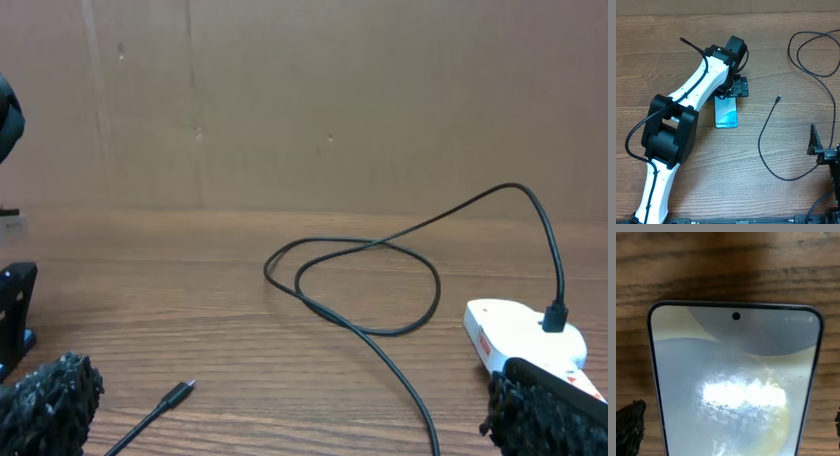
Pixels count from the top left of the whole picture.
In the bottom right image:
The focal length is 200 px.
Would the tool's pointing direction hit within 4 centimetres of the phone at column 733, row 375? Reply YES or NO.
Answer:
YES
